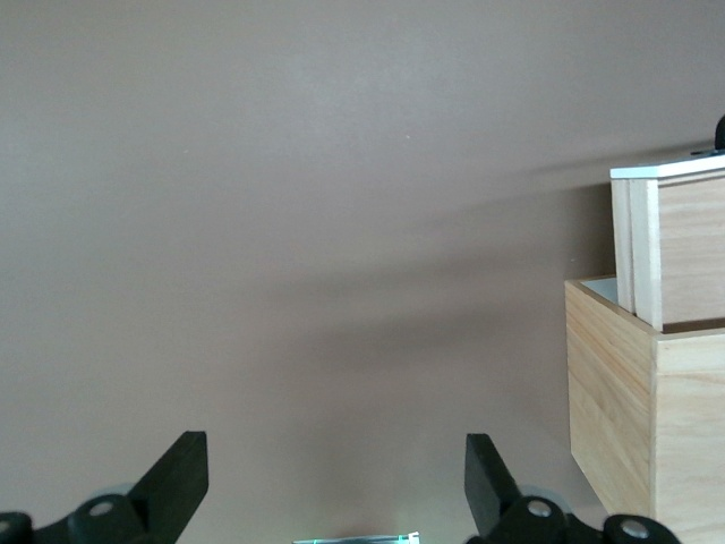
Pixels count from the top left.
The spot at (604, 189) is at a depth of 52 cm.
The distance separating the spot at (397, 185) and the spot at (604, 189) is roughly 25 cm.
The range from the camera to the spot at (542, 315) is 56 cm.
The photo places the spot at (415, 296) at a depth of 56 cm.
The real-world distance between the spot at (542, 315) and the spot at (244, 129) is approximately 43 cm.
